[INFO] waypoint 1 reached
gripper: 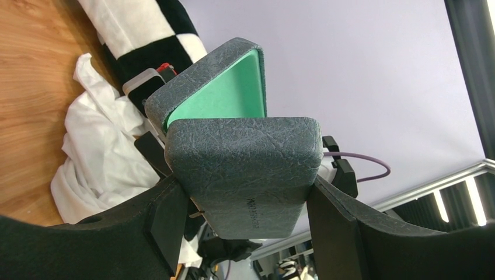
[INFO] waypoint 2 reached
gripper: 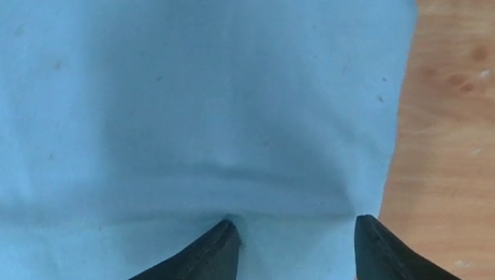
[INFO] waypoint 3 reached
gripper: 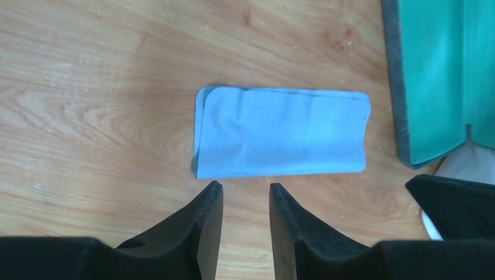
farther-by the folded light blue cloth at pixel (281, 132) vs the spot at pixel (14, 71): 6.6 centimetres.
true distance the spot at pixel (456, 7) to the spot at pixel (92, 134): 28.4 centimetres.
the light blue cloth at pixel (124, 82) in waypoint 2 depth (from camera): 12.7 centimetres.
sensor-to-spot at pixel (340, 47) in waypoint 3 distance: 22.4 centimetres.
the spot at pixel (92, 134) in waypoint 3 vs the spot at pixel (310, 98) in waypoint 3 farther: The spot at pixel (310, 98) in waypoint 3.
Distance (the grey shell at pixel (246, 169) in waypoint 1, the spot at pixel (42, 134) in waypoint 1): 37.4 centimetres.
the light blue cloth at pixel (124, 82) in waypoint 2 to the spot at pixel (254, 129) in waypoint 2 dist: 3.7 centimetres.
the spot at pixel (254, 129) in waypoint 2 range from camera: 13.6 centimetres.
